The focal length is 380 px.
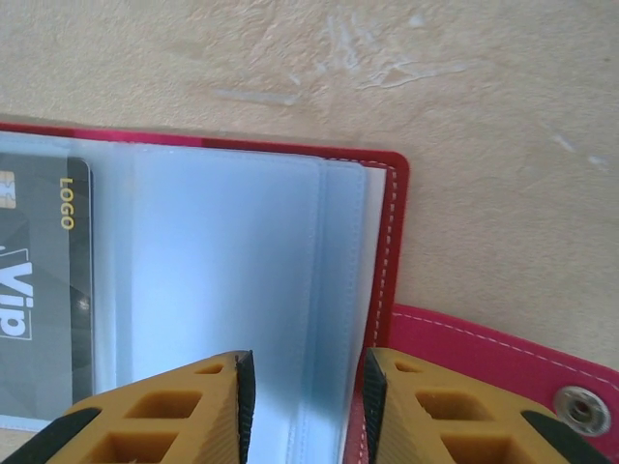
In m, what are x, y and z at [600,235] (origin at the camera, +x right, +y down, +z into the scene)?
(0.076, 0.001, 0.097)

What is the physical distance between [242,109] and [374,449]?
3.71 inches

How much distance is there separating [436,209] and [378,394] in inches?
1.99

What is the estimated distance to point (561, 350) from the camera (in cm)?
10.3

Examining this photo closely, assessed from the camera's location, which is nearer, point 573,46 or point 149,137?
point 573,46

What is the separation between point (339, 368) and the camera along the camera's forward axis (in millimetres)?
108

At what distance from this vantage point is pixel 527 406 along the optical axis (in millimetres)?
65

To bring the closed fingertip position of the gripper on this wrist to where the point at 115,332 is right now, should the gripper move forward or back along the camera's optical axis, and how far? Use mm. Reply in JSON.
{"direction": "forward", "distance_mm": 23}

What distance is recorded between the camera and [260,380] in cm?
11.2

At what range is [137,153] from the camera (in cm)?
10.8

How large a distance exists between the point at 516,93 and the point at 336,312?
0.243 feet

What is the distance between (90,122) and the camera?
0.117 metres

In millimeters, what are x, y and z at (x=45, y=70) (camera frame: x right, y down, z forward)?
(-81, -50, 117)

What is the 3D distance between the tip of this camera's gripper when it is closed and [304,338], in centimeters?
1.5

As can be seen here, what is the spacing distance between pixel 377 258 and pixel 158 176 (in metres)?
0.066

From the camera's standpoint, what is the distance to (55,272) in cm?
11.5

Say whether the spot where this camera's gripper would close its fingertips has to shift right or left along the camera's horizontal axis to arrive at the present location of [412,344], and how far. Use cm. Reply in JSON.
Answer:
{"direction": "right", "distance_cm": 2.9}

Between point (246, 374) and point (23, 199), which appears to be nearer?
point (246, 374)

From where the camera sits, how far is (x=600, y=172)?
0.313 ft

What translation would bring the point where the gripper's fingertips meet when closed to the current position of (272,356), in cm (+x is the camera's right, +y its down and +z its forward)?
(-1.1, 0.3, 1.7)

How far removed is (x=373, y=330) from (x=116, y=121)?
3.88 inches

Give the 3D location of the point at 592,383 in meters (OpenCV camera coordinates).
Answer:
(0.074, 0.040, 0.098)

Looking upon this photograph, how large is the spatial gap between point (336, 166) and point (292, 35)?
3.8 cm

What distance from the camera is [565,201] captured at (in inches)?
3.84
